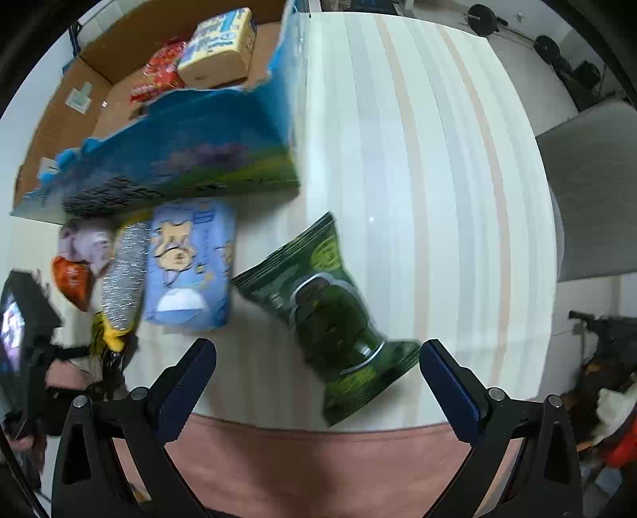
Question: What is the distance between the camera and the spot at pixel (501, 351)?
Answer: roughly 16.0 cm

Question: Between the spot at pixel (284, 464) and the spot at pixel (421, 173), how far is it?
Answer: roughly 27.7 cm

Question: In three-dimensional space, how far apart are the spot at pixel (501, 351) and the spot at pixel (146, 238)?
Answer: roughly 32.0 cm

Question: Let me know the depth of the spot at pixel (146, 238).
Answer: roughly 17.0 cm

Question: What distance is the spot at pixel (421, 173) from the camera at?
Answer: roughly 16.6 cm

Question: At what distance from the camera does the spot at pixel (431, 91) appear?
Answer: roughly 16.4 cm

